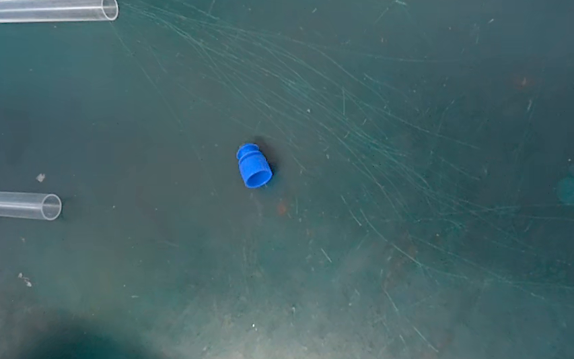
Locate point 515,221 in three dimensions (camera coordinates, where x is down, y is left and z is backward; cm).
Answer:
(1.8, -10.8, -20.9)

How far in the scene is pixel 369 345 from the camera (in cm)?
21.8

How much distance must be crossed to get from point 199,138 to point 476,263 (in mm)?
165

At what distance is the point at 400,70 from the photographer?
240mm

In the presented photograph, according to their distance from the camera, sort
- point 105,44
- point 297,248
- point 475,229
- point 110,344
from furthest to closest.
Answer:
point 105,44, point 110,344, point 297,248, point 475,229

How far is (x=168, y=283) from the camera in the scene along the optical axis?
258 millimetres

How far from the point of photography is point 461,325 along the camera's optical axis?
0.680ft

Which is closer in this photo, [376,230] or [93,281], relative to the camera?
[376,230]

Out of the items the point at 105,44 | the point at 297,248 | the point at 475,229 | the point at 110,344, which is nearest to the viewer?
the point at 475,229

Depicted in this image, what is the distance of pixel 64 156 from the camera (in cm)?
29.8

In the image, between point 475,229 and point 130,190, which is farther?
point 130,190

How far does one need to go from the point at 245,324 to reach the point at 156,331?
0.054 meters

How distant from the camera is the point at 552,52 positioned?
0.715 ft

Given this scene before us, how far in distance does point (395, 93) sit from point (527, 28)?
71 millimetres

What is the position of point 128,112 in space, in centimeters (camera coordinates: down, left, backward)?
(-3.9, 9.8, -28.9)

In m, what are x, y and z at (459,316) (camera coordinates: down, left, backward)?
(0.060, -0.082, -0.208)

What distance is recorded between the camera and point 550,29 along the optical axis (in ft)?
0.722

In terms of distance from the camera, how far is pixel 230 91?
270mm

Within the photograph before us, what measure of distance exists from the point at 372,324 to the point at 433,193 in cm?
6.8

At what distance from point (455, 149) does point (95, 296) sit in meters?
0.218

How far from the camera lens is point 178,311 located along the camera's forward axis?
25.3cm

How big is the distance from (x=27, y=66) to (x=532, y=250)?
1.087ft

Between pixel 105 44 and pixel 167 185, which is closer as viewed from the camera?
pixel 167 185
